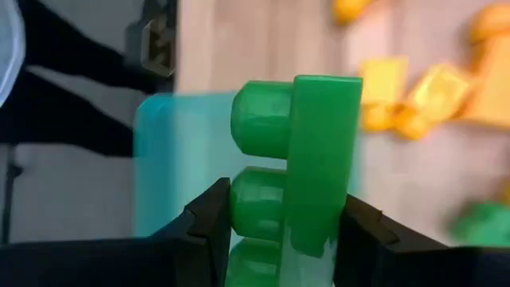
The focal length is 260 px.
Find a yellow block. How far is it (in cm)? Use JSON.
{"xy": [383, 72], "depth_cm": 20.7}
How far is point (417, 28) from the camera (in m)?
0.227
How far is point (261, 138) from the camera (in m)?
0.084
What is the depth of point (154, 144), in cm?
25.2
